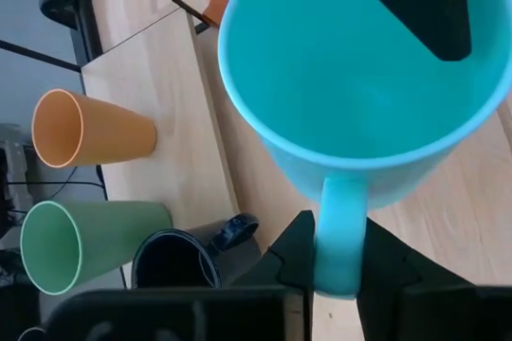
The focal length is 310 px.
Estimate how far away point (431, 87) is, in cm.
11.6
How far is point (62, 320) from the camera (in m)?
0.04
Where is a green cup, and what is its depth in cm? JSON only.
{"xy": [82, 237], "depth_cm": 26.4}
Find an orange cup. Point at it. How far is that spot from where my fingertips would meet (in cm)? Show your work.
Where the fingertips would meet: pixel (331, 227), depth ≈ 11.0 cm
Orange cup: pixel (88, 132), depth ≈ 29.4 cm
Ahead = object depth − fingertip depth = 29.4 − 11.0 = 18.4 cm
Right of the fingertips ≈ -21.7 cm
Down from the fingertips ≈ -5.9 cm
Straight-line distance = √(ahead² + right² + down²) = √(18.4² + (-21.7)² + (-5.9)²) = 29.1 cm
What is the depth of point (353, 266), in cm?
8.3
